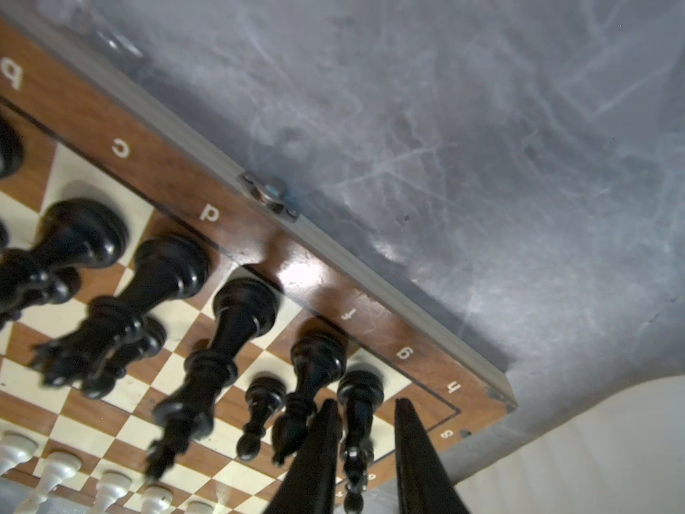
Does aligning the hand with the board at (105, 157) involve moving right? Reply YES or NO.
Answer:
NO
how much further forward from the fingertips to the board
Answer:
Approximately 17 millimetres
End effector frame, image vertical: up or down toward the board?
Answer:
Up
